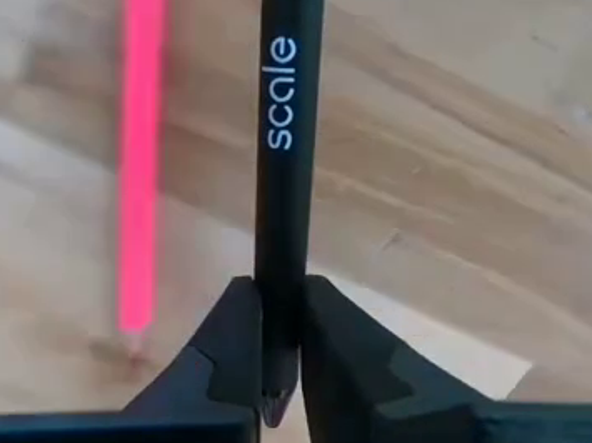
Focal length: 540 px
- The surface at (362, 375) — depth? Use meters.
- approximately 0.07 m
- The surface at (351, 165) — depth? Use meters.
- approximately 0.12 m
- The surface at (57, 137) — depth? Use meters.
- approximately 0.12 m
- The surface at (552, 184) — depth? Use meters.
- approximately 0.13 m
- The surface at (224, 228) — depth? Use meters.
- approximately 0.13 m
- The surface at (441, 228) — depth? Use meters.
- approximately 0.13 m
